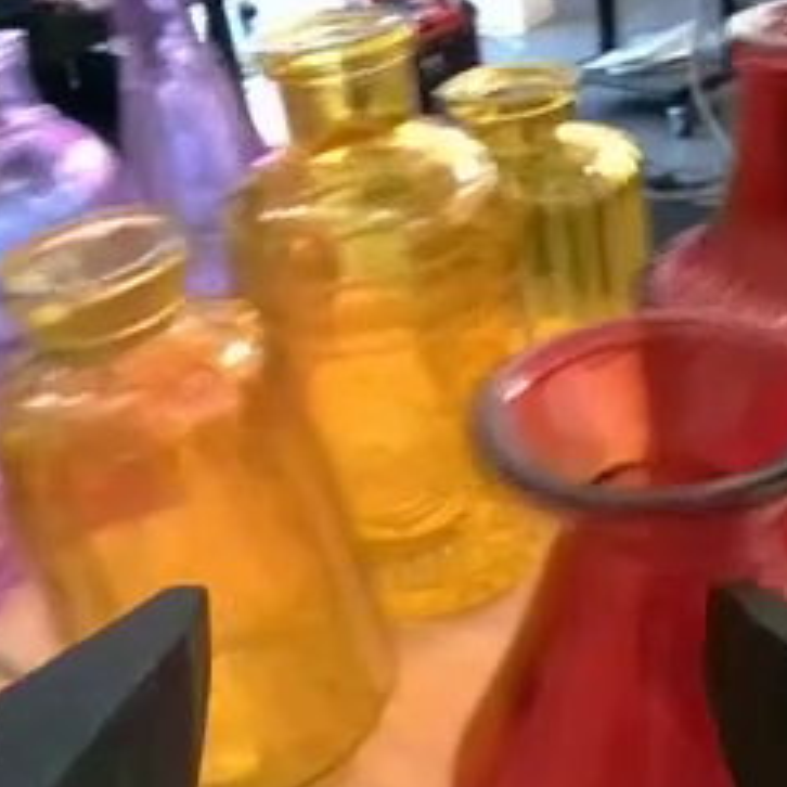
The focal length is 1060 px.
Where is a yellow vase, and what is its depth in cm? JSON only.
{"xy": [170, 489], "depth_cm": 17.4}
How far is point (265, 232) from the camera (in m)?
0.213
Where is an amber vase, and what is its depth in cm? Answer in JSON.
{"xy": [570, 164], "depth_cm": 26.0}
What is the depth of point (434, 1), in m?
3.815
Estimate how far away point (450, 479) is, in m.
0.226
